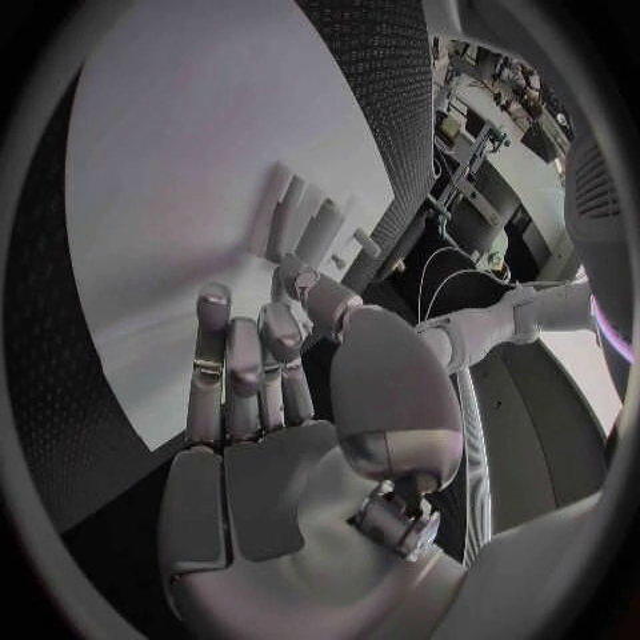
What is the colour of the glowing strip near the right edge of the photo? The glowing strip is purple.
Would the point at (308,228) be farther from the viewpoint than the spot at pixel (198,236)? yes
Kindly provide the distance between the spot at pixel (316,218) and the spot at pixel (428,176). In metres, please. 0.517 m
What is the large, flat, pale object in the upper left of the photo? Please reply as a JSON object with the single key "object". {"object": "white panel"}
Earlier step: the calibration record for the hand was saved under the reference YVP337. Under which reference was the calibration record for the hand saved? YVP337
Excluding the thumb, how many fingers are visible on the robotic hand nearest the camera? Four fingers
